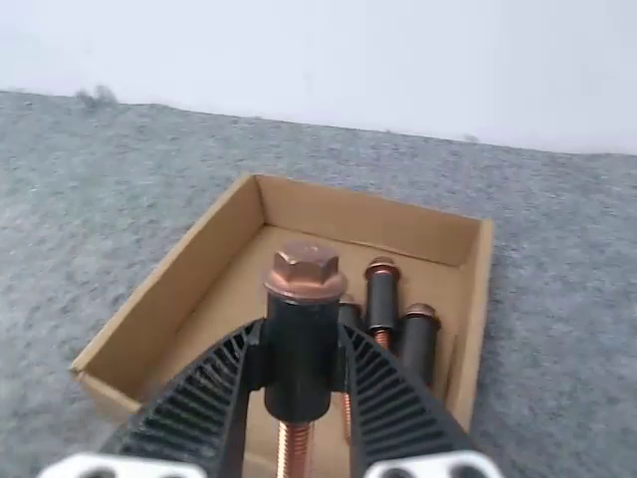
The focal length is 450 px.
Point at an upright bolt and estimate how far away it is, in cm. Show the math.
Location: (304, 274)
Edges: (270, 359), (334, 360)
Apparent size = sqrt((334 - 270)^2 + (360 - 359)^2) = 64 px
Actual size: about 1.6 cm
Depth = focal length * actual size / apparent size = 450 * 1.6 / 64 = 11.2 cm
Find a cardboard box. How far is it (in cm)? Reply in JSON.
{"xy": [170, 310], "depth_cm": 24.7}
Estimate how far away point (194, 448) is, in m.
0.079
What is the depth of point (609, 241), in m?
0.282
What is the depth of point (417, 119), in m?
0.398
